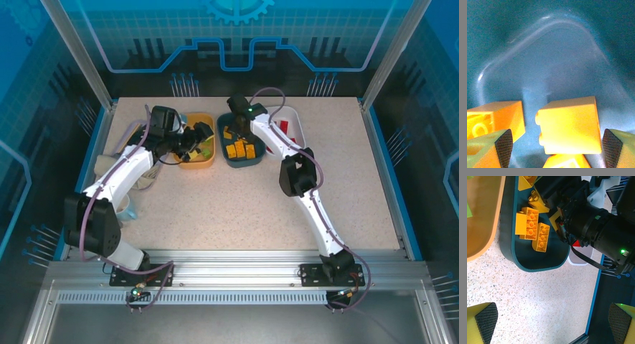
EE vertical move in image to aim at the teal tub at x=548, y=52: Up.
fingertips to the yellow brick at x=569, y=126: 0.5 in.
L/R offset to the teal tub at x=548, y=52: Left: 0.3 in.
